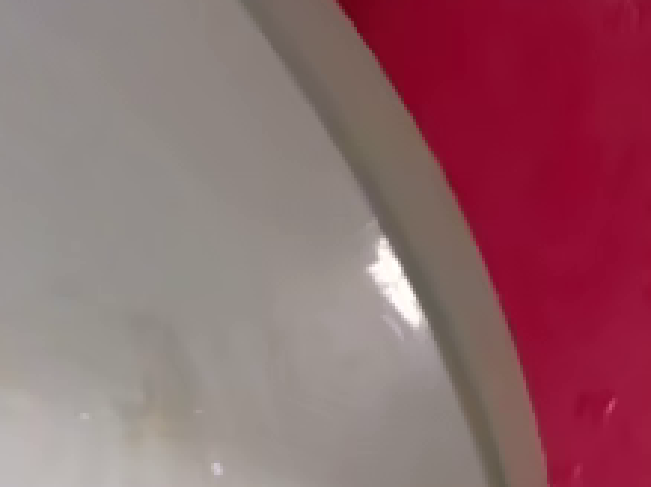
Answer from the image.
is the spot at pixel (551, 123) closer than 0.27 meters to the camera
Yes
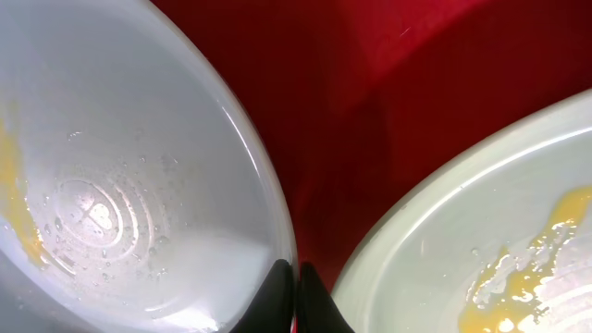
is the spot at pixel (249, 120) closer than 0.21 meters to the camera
Yes
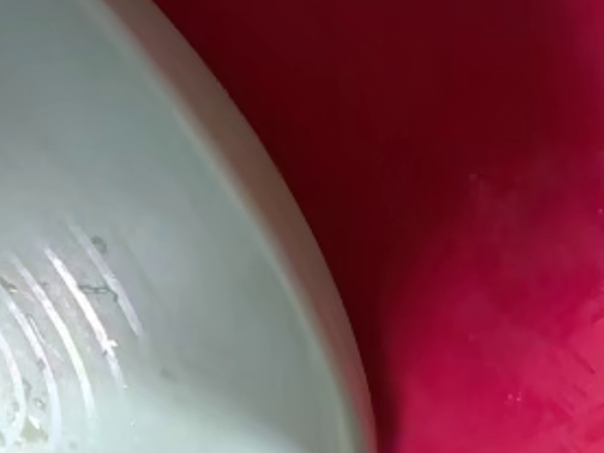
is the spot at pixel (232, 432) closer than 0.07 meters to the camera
No
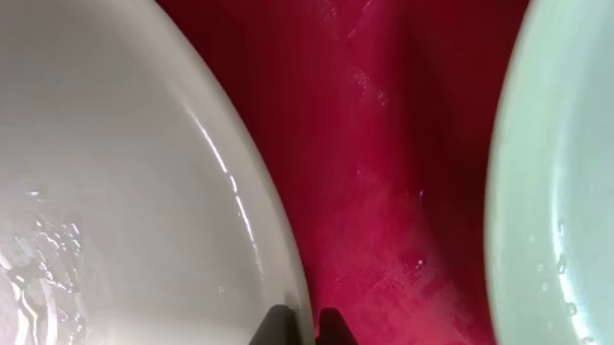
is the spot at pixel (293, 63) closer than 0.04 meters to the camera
No
